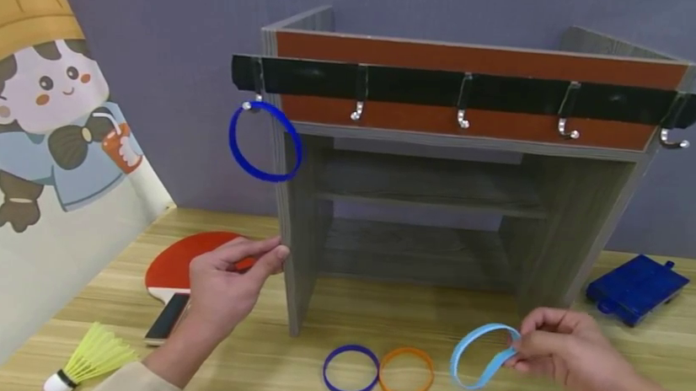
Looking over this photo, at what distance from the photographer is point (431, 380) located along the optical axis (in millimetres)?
453

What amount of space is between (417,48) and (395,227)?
1.461 feet

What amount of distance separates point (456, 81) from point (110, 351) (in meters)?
0.464

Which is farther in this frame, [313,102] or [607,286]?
[607,286]

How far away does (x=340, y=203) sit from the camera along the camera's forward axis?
2.396 feet

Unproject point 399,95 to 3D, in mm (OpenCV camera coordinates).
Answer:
(40, -87, 305)

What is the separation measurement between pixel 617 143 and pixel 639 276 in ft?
1.276

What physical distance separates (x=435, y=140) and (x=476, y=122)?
39 mm

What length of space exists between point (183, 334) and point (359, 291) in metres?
0.265

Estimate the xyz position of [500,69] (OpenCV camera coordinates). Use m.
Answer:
(0.113, -0.104, 0.282)

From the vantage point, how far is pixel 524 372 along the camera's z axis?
0.365m

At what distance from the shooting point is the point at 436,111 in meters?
0.309

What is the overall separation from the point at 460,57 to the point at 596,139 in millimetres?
135

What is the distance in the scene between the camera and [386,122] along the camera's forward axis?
0.319 metres

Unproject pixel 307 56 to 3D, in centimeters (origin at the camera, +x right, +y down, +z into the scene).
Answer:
(-3.0, -11.6, 29.8)

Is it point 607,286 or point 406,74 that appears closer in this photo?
point 406,74

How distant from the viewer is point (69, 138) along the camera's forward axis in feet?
1.784

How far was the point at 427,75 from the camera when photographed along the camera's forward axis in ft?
0.968

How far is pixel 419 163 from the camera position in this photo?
1.978 ft

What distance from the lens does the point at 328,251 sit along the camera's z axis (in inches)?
25.43
